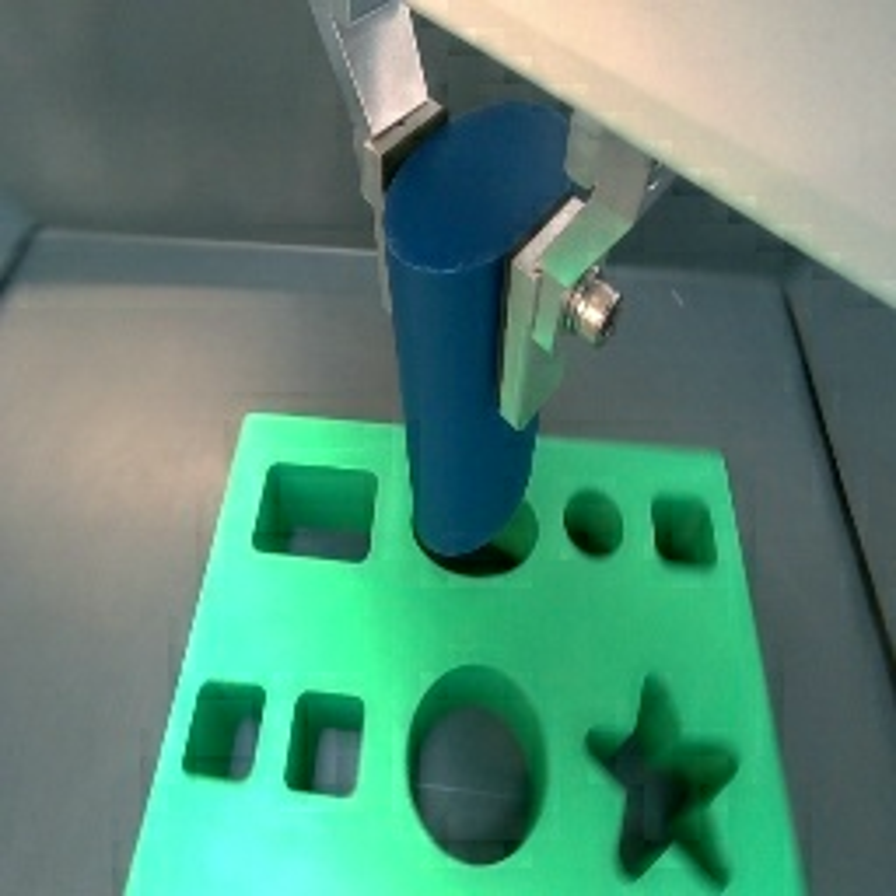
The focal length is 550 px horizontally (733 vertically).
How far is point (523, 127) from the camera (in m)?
0.131
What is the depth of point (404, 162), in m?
0.131
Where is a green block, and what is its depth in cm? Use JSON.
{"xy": [621, 659], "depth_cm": 21.7}
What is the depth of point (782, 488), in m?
0.306
